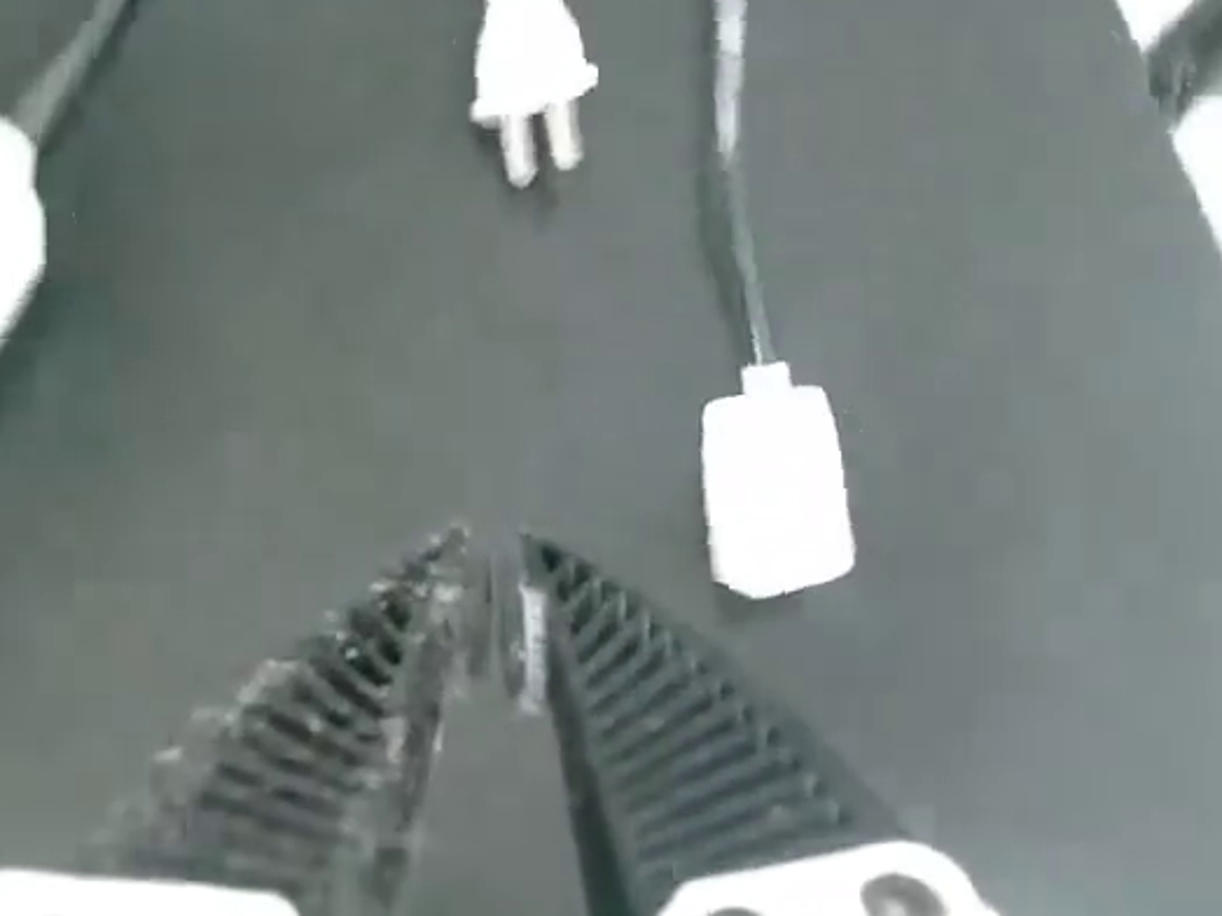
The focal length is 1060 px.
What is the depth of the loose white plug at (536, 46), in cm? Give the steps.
True size: about 2.4 cm
Edges: (476, 43), (583, 49)
Size in the image = sqrt((583 - 476)^2 + (49 - 43)^2) = 107 px
Distance = focal length * true size / size in the image = 1060 * 2.4 / 107 = 23.8 cm
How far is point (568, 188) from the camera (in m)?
0.251
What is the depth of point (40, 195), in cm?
20.9
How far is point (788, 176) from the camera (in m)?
0.274
